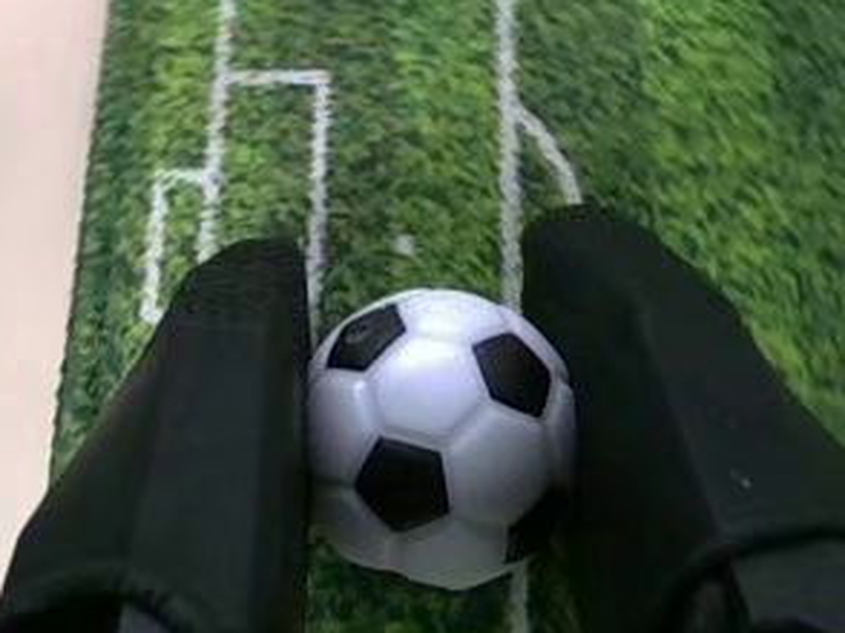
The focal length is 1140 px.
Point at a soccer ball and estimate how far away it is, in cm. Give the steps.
Location: (441, 433)
Opposite edges: (441, 289), (441, 588)
Apparent size = 588 - 289 = 299 px
Actual size ≈ 2.1 cm
Distance = focal length * actual size / apparent size = 1140 * 2.1 / 299 = 8.0 cm
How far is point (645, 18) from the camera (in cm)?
11.4
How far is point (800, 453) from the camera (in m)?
0.06
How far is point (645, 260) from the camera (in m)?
0.08
